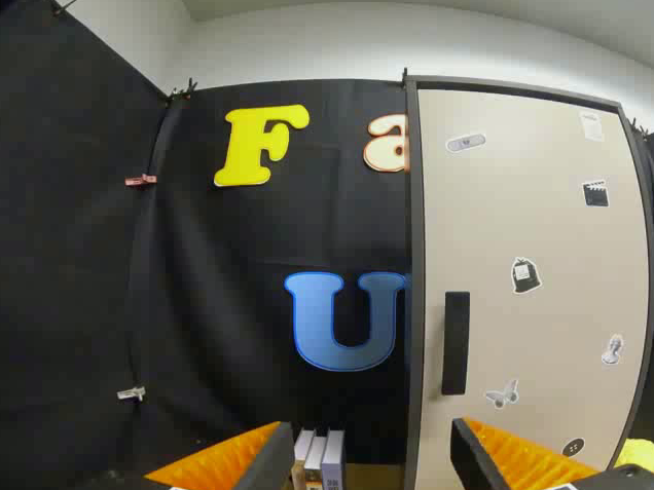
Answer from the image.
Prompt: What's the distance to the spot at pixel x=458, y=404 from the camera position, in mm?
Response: 347 mm

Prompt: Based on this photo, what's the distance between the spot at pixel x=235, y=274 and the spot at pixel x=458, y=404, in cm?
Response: 69.8 cm

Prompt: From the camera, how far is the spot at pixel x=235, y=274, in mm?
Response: 889 mm

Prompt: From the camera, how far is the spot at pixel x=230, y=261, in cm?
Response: 89.6 cm

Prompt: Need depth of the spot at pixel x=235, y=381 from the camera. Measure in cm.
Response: 83.9 cm

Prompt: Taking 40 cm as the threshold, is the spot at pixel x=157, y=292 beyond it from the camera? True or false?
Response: True

